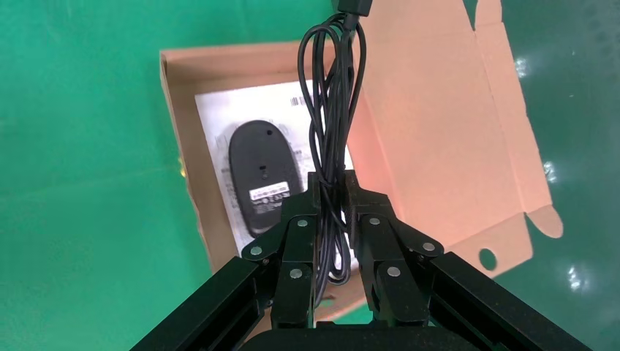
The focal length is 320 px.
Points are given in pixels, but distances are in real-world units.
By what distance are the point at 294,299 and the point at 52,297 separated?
0.256 m

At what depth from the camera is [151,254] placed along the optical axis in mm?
273

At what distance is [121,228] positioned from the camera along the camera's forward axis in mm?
267

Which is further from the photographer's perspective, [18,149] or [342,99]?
[18,149]

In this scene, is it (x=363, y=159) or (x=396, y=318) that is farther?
(x=363, y=159)

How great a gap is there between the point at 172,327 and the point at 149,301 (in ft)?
0.757

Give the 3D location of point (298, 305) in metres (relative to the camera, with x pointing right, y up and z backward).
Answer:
(-0.003, -0.032, -0.080)

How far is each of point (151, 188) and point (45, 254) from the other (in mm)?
89

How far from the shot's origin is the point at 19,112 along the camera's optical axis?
25.0cm

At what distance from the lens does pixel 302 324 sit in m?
0.076

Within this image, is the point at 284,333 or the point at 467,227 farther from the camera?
the point at 467,227

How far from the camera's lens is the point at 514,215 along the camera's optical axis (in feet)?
1.348

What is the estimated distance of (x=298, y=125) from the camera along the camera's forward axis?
345 mm

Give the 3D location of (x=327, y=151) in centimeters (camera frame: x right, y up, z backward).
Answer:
(0.7, 1.3, -14.8)

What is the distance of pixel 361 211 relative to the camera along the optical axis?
121 mm

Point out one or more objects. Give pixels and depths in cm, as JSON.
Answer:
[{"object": "box", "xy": [194, 164], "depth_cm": 29.6}, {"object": "white printed sheet", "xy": [218, 116], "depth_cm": 30.9}, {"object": "mouse", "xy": [262, 177], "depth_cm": 30.2}]

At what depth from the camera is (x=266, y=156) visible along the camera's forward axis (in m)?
0.308

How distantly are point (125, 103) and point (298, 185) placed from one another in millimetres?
174
